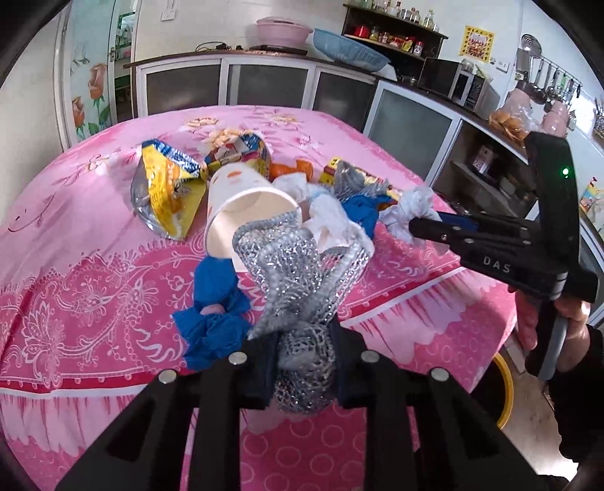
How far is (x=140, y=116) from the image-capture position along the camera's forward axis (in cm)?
75.3

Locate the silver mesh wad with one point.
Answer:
[298,279]

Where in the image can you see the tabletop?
[75,287]

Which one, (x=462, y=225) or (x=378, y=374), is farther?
(x=462, y=225)

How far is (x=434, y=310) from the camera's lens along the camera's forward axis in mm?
188

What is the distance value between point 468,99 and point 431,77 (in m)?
0.269

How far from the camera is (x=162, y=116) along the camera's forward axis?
42.9cm

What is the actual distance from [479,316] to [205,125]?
55.9 cm

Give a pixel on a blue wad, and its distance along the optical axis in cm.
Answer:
(215, 314), 13.1 cm

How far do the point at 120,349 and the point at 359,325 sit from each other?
0.176 m

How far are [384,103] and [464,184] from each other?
0.740 meters

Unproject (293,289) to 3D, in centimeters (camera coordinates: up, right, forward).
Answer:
(-1.5, -0.4, 10.8)

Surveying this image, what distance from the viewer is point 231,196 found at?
0.140 meters

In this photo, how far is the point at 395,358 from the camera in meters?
0.151

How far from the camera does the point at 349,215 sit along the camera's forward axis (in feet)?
0.653

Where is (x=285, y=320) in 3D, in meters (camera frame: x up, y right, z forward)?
(-0.028, -0.007, 0.102)

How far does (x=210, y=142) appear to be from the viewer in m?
0.343

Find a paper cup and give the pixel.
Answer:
(241, 211)

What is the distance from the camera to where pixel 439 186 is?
3.608ft

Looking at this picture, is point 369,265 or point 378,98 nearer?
point 369,265

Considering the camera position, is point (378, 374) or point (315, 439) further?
point (315, 439)
